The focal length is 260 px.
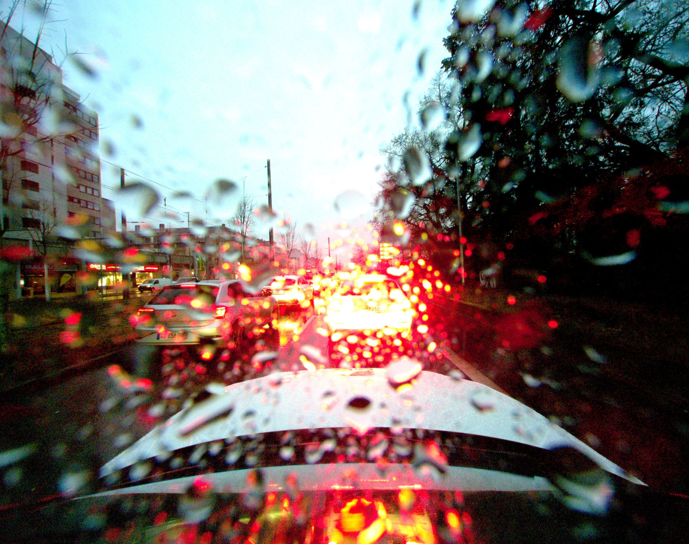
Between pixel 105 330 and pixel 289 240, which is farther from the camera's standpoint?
pixel 289 240

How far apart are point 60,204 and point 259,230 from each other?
50.9m

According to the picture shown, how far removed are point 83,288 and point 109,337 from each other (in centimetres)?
3657

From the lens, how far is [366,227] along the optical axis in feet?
118

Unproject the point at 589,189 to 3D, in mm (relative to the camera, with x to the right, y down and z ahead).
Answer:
(5756, -1916, 6176)

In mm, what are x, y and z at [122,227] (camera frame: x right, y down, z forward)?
(-17024, -3195, 19331)

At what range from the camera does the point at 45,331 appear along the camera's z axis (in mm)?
6967

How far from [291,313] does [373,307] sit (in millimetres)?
6282

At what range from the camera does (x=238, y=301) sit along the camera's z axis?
529cm

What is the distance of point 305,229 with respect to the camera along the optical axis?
34425mm

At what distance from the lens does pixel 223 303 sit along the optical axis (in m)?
4.70

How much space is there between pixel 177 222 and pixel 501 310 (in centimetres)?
2167

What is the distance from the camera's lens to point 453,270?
1570 centimetres

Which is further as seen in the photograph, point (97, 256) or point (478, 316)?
point (97, 256)

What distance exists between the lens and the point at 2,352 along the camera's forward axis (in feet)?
14.6

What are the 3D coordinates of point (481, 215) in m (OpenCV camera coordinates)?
(5.53, -2.28, 10.79)

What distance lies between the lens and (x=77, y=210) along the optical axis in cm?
4696

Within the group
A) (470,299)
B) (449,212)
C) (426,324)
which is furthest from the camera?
(449,212)

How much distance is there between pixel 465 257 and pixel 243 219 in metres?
12.3

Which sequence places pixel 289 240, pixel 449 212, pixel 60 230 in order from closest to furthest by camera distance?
pixel 449 212 → pixel 289 240 → pixel 60 230

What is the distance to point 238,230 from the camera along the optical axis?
1421 cm

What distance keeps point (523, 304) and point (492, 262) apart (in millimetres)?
7227

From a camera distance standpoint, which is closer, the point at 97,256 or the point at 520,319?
the point at 520,319
